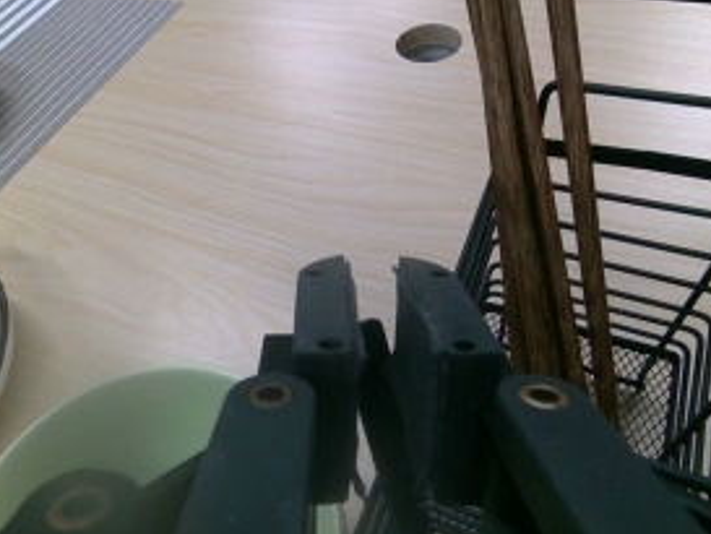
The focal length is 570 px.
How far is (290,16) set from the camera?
0.481 metres

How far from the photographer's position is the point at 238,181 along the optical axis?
37.2cm

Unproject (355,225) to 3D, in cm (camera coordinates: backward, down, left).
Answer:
(-33.6, -2.5, 0.1)

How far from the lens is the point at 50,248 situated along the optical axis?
0.357 meters

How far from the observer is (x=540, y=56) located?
407mm

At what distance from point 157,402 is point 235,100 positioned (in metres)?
0.279

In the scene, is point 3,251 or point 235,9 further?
point 235,9

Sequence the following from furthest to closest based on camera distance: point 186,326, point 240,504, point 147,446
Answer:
point 186,326
point 147,446
point 240,504

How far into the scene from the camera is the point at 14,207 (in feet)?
1.262

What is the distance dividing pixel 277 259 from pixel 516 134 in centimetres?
19.0

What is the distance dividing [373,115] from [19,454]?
0.295 m

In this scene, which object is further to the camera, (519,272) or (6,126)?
(6,126)

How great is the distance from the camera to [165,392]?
20.5cm

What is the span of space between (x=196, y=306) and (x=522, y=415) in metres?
0.271

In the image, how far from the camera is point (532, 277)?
167 millimetres

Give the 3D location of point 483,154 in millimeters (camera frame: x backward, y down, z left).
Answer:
(-357, -70, -79)

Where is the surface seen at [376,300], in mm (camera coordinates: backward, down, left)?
(-304, 18, -11)

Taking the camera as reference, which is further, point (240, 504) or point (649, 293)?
point (649, 293)

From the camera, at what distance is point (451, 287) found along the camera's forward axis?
0.315 feet

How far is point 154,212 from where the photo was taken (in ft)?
1.194

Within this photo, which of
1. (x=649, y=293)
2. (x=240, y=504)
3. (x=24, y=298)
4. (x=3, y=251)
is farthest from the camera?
(x=3, y=251)

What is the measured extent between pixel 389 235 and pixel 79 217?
210mm
